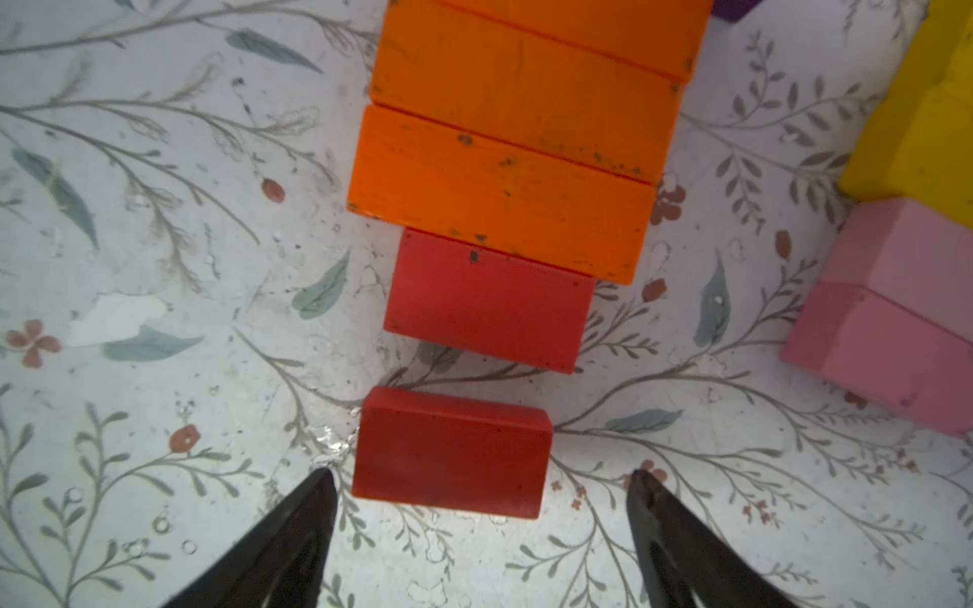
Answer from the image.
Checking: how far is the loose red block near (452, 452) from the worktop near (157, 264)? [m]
Estimated: 0.111 m.
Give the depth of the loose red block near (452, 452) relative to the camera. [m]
About 0.107 m from the camera.
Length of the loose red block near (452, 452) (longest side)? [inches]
Around 2.4 in long.
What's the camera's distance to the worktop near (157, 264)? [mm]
It's about 111 mm away.
